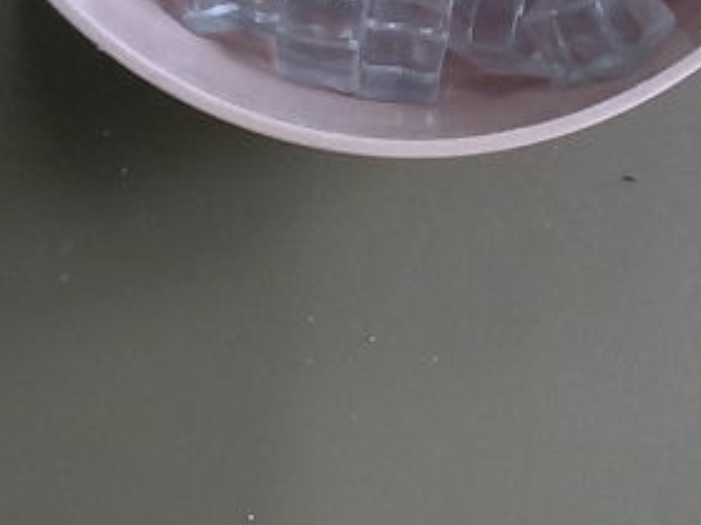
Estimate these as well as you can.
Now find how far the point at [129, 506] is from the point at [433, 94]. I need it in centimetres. Estimated: 15.1 centimetres.
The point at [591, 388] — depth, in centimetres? 32.6 centimetres.
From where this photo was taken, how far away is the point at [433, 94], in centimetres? The camera is 27.9 centimetres from the point at [433, 94].
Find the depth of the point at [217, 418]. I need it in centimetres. 33.5 centimetres, roughly.
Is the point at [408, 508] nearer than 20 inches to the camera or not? Yes.
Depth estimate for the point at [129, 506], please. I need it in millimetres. It's about 338 millimetres away.
